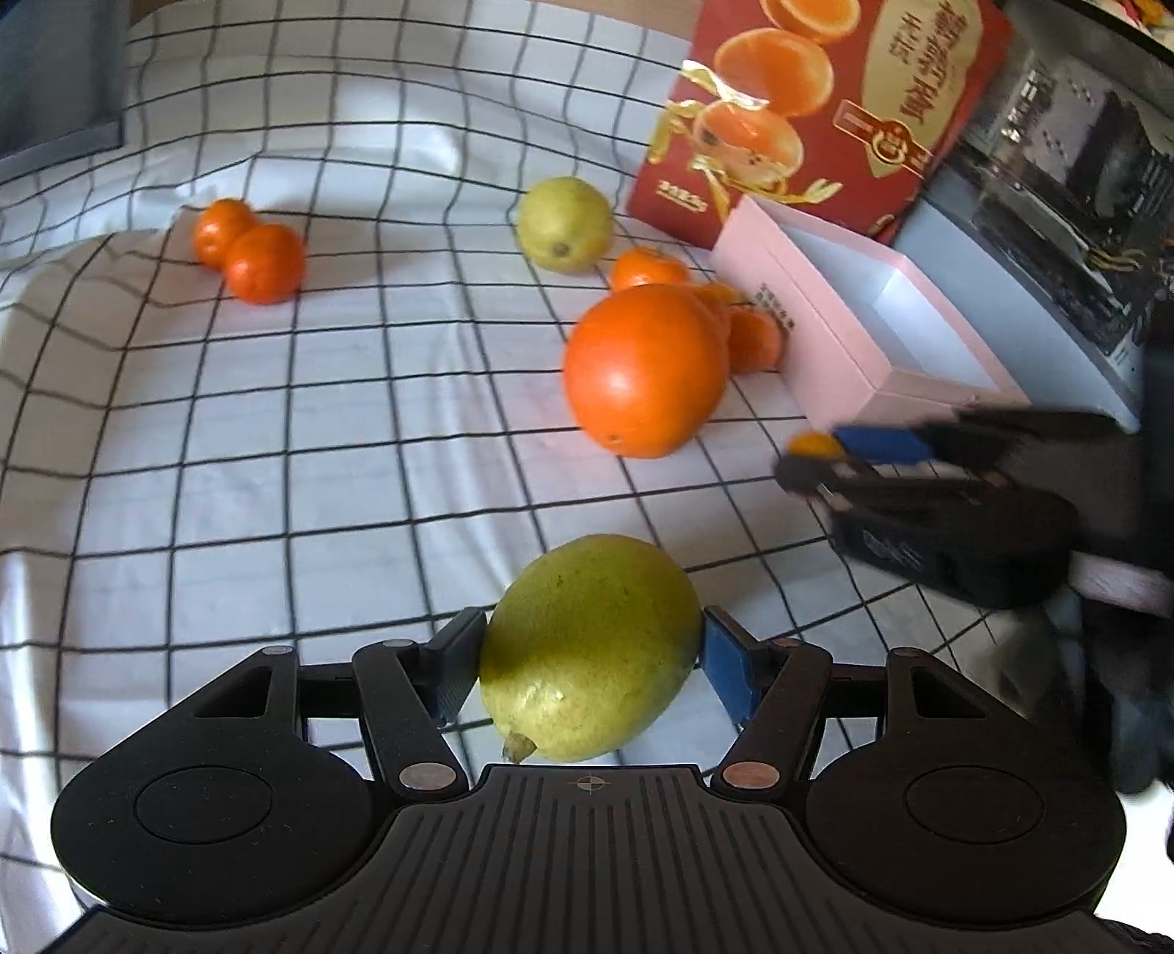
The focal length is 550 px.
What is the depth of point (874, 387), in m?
0.25
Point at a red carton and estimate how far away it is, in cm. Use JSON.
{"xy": [822, 111], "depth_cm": 31.3}
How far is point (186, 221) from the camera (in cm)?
23.4
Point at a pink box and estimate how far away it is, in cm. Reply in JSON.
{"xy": [830, 353], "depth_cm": 28.1}
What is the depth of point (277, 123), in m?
0.26
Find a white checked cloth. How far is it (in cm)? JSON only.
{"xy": [331, 441], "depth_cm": 20.5}
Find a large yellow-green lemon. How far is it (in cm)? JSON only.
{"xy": [588, 632], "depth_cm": 11.4}
